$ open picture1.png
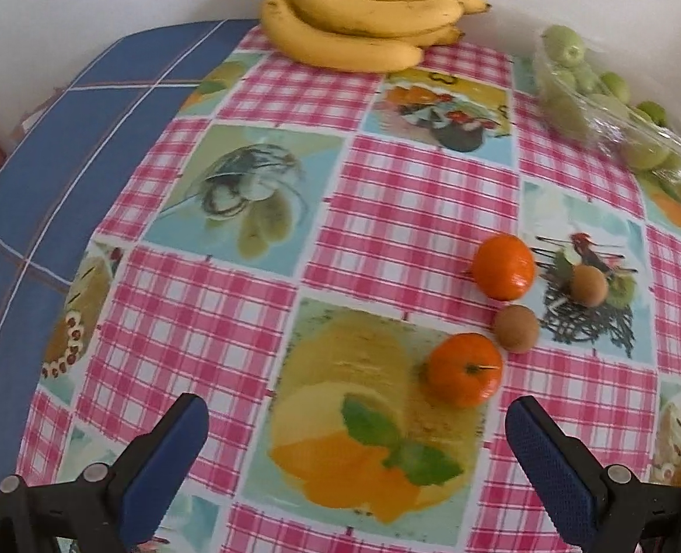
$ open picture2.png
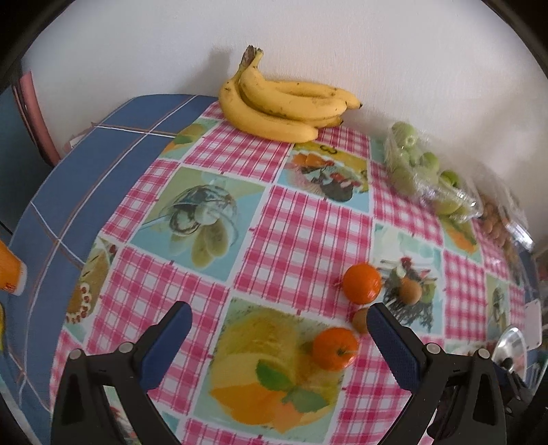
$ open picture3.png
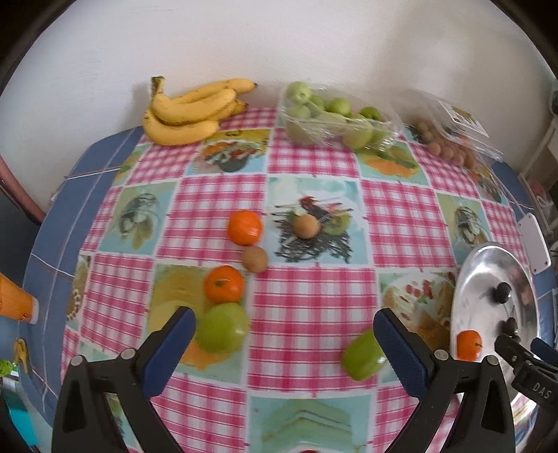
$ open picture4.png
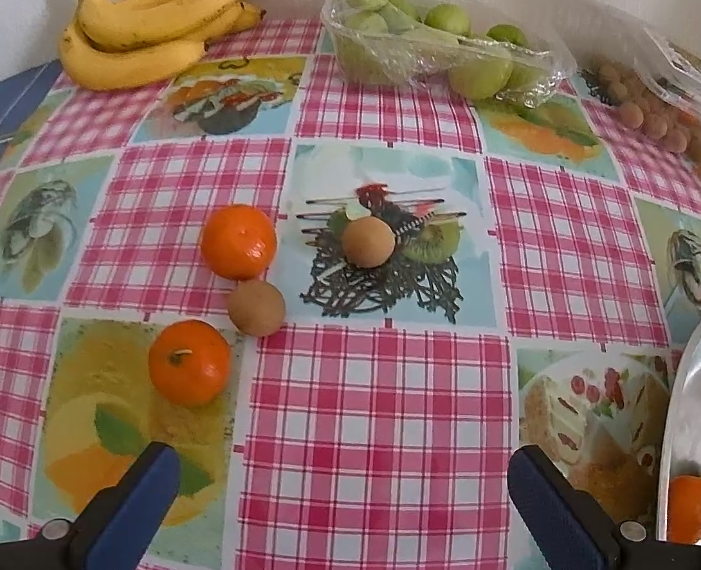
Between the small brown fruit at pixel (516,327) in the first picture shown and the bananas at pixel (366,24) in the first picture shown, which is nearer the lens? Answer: The small brown fruit.
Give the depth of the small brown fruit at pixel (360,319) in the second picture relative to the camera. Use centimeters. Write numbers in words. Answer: Sixteen centimetres.
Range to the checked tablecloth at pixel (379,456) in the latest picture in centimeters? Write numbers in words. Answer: Sixteen centimetres.
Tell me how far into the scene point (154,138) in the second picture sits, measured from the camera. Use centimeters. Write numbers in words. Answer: Twenty-seven centimetres.
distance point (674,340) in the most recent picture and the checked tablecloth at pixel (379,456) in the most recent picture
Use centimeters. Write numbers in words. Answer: Twenty-one centimetres.
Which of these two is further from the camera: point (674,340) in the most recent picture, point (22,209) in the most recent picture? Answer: Point (22,209) in the most recent picture.
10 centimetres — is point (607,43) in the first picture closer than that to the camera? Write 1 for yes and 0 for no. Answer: 0
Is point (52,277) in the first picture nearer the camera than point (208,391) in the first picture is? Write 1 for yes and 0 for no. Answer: 0
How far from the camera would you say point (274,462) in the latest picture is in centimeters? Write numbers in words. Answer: Sixteen centimetres.
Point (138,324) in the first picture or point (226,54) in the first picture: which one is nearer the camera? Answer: Point (138,324) in the first picture.
